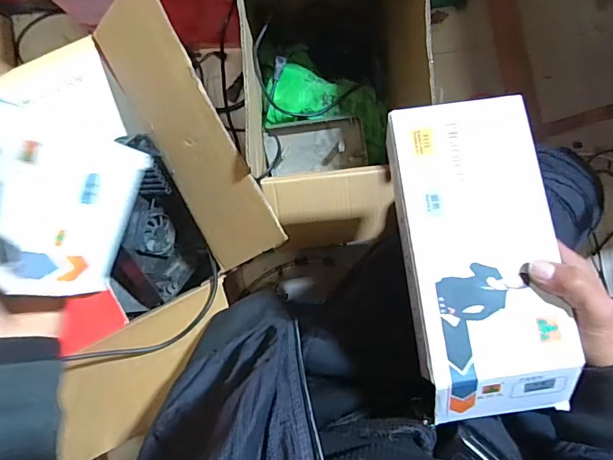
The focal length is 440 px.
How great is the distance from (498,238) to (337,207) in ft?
1.060

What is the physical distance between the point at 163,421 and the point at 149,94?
40.1cm

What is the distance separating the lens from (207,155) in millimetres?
577

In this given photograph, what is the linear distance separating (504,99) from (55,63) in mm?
604

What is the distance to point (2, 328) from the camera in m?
0.373

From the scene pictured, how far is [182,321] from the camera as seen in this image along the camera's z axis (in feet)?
2.047

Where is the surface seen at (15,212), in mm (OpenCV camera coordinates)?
(-201, -13, 343)

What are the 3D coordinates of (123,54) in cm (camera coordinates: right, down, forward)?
(-23.7, -23.2, 61.8)

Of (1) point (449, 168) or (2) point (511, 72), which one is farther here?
(2) point (511, 72)

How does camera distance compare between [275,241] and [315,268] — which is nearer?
[275,241]

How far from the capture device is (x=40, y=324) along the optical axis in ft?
1.289

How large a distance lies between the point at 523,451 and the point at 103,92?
69.3 centimetres

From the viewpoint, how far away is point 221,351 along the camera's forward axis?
528 millimetres

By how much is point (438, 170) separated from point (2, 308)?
1.185 ft

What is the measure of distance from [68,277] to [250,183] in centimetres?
24.1

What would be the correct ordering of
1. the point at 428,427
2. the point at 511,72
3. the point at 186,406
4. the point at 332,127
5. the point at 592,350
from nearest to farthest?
the point at 592,350
the point at 428,427
the point at 186,406
the point at 332,127
the point at 511,72

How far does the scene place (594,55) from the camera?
778 mm

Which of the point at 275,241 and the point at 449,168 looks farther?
the point at 275,241

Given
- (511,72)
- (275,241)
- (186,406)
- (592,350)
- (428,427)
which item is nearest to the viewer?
(592,350)

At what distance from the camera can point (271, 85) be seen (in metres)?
0.760

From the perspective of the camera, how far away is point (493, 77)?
2.815 ft

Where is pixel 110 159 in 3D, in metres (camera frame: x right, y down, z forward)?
(-0.142, -0.053, 0.351)

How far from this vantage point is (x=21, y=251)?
1.099 feet
